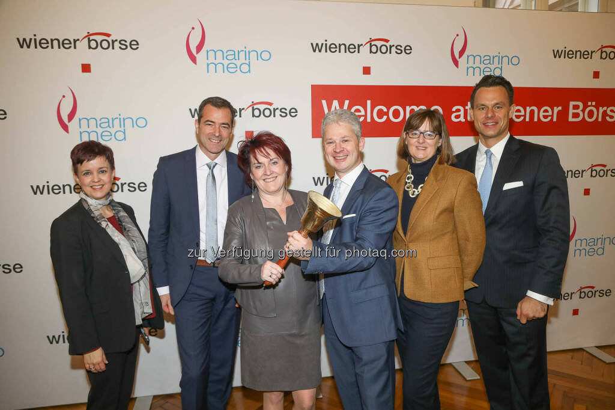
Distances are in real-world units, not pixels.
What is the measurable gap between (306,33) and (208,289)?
98.7 inches

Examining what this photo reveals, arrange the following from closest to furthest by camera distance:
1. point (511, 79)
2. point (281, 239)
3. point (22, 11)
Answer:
point (281, 239), point (22, 11), point (511, 79)

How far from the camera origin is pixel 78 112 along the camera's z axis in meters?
3.30

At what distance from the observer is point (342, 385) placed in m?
2.39

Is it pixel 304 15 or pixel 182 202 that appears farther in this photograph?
pixel 304 15

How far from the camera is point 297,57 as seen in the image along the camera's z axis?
11.6 ft

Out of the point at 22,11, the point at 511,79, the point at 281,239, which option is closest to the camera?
the point at 281,239

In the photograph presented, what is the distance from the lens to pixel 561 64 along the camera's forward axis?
392cm

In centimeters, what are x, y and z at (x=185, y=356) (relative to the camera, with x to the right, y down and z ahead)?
(-90, 112, 271)

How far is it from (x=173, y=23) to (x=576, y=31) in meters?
4.11

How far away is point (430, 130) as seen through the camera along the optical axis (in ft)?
7.80

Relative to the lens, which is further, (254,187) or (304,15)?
(304,15)

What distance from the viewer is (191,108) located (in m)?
3.44

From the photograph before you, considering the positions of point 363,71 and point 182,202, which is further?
point 363,71

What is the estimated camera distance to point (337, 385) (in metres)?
2.39

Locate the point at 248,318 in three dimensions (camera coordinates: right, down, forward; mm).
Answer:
(-352, 681, 2209)

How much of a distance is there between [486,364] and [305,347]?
5.04 feet

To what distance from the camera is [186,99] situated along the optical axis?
343 centimetres

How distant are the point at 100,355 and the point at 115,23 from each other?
2767 millimetres

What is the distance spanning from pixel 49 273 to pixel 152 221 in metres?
1.49

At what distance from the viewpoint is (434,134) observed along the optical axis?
2.38 metres

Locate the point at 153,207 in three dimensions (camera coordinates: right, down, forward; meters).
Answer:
(-1.14, 0.02, 2.72)

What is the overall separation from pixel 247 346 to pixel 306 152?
2.04 metres
